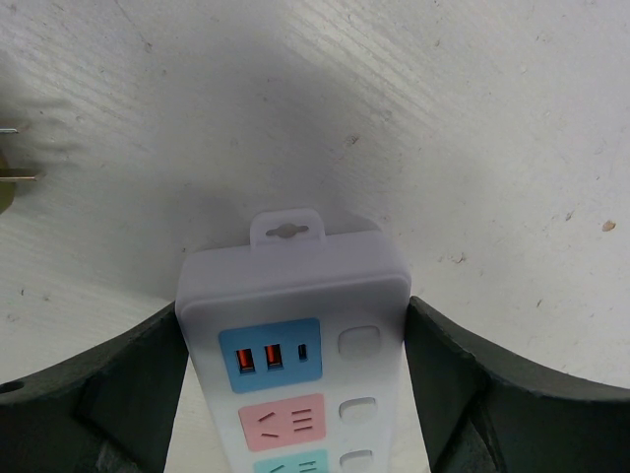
The camera sees the power strip at a depth of 4.8 in.
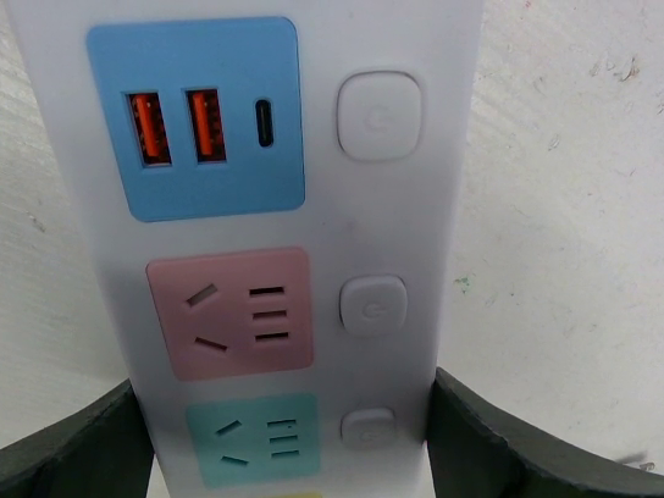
The camera sees the socket at (x=234, y=311) at a depth of 4.1 in.
